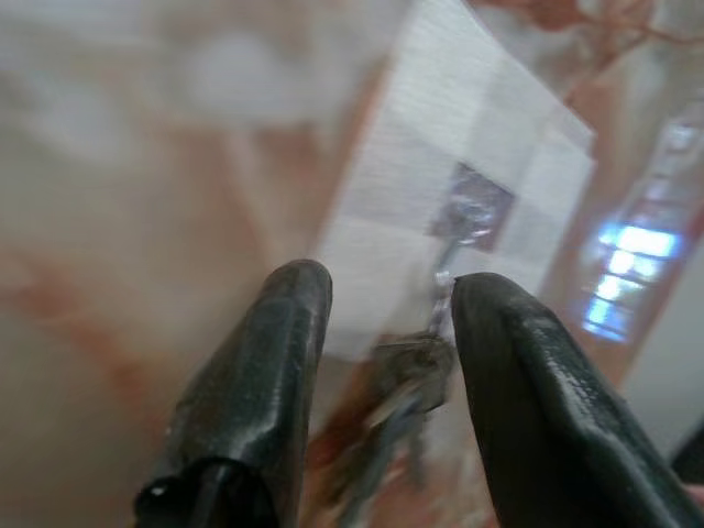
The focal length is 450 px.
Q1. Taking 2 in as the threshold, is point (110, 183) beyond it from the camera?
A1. Yes

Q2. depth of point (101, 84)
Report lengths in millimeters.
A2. Depth: 86 mm.

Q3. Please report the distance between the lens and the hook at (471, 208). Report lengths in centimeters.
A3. 14 cm.

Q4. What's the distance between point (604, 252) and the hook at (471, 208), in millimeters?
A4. Just about 92 mm.

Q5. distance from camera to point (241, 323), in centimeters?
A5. About 8 cm from the camera.

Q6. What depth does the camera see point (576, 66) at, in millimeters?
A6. 152 mm.

